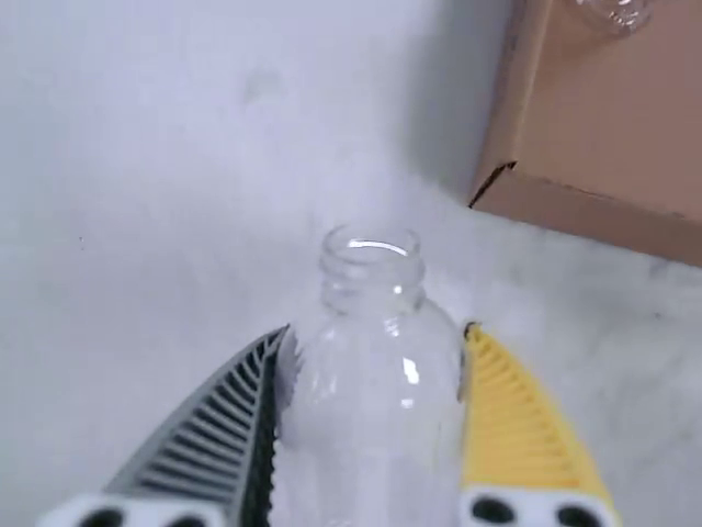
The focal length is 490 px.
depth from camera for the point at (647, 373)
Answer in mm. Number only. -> 193
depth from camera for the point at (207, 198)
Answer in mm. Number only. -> 208
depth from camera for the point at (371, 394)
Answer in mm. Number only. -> 109
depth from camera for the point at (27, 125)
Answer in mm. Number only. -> 217
